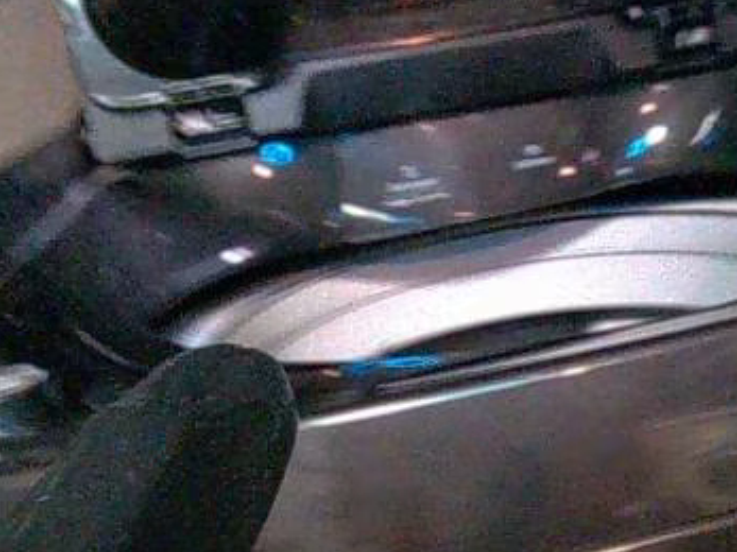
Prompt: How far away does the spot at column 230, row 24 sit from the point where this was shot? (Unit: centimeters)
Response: 58.8 cm

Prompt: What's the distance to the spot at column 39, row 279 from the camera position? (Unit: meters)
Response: 0.369 m

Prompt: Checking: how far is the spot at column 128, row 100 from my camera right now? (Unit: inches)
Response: 21.8 in

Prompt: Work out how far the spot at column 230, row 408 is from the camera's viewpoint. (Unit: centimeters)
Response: 8.7 cm

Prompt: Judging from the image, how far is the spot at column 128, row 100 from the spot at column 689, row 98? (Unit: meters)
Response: 0.367 m

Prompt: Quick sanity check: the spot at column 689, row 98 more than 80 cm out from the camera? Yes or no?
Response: no

